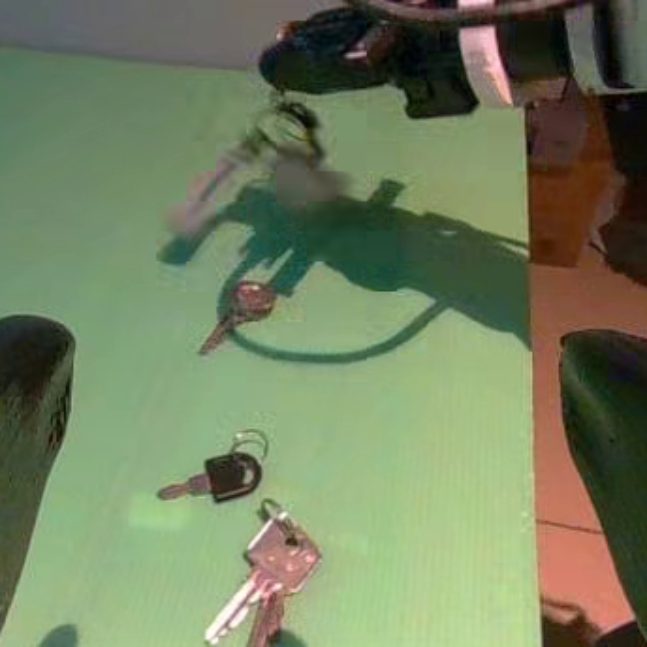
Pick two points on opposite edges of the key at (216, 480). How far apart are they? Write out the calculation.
Actual size ≈ 4.0 cm
Edges: (162, 499), (260, 466)
Size in pixels = √((260 − 162)² + (499 − 466)²) = 103 px
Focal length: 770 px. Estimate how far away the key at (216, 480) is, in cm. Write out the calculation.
Distance from the camera = focal length × actual size ÷ size in pixels = 770 × 4.0 ÷ 103 = 29.9 cm
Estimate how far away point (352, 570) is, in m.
0.275
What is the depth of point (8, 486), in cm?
8.0
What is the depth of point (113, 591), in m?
0.270
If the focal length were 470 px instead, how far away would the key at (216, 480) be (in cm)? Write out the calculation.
Distance from the camera = focal length × actual size ÷ size in pixels = 470 × 4.0 ÷ 103 = 18.3 cm
